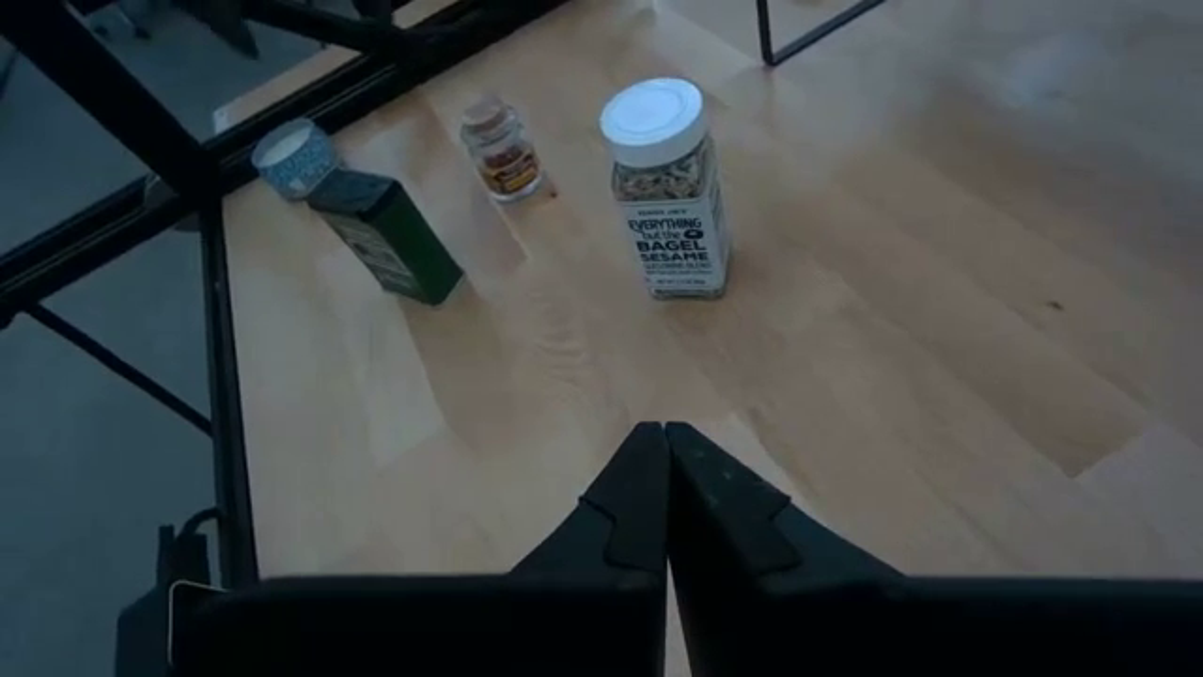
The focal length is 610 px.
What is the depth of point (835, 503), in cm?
25.2
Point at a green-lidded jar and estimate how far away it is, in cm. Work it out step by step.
Pixel: (361, 200)
Edge pixels: (334, 172), (444, 296)
Size in the image = √((444 - 334)² + (296 - 172)²) = 166 px
True size ≈ 9.5 cm
Depth = focal length · true size / size in the image = 610 · 9.5 / 166 = 34.9 cm
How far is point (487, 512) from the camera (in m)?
0.296
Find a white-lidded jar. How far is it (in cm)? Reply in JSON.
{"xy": [653, 115], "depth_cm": 25.7}
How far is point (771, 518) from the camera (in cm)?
6.9
